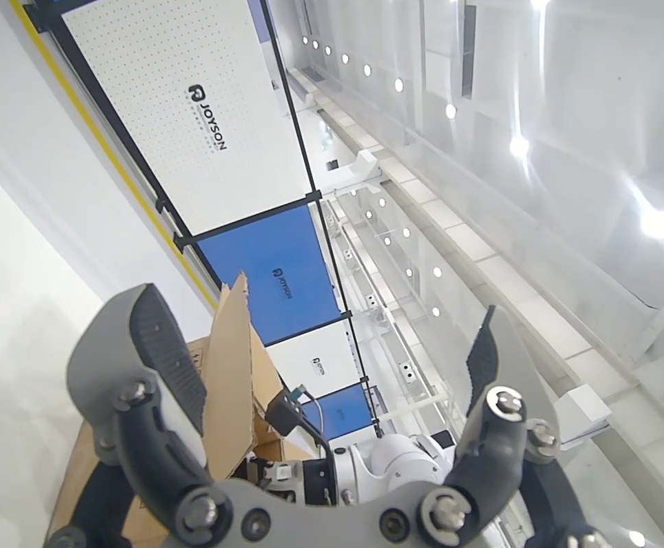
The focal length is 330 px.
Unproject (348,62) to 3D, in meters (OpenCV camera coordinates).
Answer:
(0.573, -7.444, 11.785)

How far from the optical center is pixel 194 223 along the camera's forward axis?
8.363 ft

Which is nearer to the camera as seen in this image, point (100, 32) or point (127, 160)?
point (100, 32)

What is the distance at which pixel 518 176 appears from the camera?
7.925 m

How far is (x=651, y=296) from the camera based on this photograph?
20.182 ft

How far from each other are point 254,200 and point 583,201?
23.654ft

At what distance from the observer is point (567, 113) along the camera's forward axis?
6.323 metres

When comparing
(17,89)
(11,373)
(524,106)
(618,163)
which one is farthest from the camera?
(524,106)

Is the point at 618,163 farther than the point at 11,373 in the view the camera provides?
Yes

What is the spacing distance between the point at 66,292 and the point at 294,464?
381 millimetres

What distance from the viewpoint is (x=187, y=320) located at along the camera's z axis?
90.38 inches

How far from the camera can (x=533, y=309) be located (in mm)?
7730

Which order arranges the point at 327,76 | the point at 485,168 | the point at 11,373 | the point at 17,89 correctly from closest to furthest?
the point at 11,373
the point at 17,89
the point at 485,168
the point at 327,76

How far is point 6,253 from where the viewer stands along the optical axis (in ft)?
1.162

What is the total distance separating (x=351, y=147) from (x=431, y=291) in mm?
5533

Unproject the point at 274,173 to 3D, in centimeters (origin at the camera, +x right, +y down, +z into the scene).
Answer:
(-41.6, -73.8, 243.9)

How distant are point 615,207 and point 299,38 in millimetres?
11440

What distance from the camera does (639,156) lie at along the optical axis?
18.036 ft

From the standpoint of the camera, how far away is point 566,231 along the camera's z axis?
7.320 meters

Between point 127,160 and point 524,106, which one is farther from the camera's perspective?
point 524,106

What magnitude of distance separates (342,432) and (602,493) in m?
5.853

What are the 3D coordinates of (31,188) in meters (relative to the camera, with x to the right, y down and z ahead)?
(-1.205, -0.346, 1.260)

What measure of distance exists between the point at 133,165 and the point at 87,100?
1.477 feet
